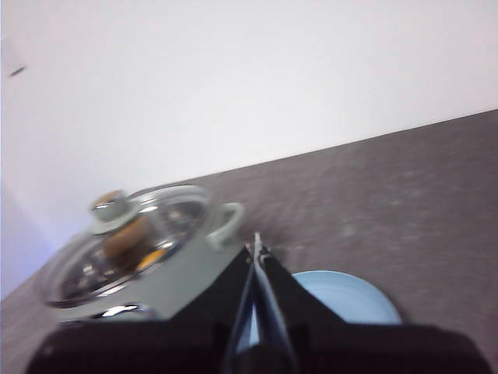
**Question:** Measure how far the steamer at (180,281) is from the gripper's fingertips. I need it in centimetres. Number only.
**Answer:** 26.1

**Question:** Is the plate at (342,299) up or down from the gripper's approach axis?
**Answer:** down

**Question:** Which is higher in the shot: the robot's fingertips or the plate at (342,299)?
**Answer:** the robot's fingertips

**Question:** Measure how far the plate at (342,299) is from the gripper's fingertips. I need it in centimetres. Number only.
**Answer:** 29.1

